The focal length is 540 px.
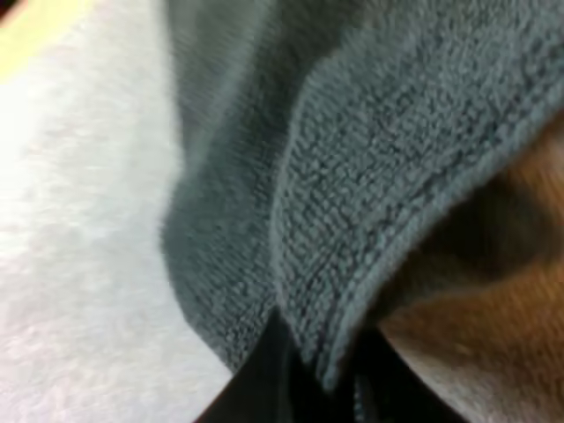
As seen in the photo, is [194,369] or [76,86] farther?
[76,86]

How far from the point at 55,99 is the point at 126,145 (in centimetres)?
9.3

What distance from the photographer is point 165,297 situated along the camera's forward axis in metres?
0.274

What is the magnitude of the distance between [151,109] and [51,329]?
0.484 feet

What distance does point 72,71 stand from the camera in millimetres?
355

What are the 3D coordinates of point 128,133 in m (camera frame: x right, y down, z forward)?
(-0.093, -0.050, 0.311)

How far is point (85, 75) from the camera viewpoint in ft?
1.138

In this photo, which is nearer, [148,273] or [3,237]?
[148,273]

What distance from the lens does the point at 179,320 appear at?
0.872 ft

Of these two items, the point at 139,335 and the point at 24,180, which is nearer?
the point at 139,335

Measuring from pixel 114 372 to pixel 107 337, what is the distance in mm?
20

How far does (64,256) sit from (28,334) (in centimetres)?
5.7

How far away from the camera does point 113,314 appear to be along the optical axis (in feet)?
0.973

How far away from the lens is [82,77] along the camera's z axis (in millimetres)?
349

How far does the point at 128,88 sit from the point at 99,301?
0.125m

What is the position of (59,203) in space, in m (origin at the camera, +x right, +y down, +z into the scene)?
(-0.147, -0.011, 0.346)

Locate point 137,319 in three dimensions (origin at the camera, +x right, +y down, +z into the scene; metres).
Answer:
(-0.079, 0.053, 0.284)

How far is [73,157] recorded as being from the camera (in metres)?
0.344

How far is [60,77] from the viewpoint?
364 millimetres

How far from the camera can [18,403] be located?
337 mm

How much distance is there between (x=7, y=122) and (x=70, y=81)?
0.084m
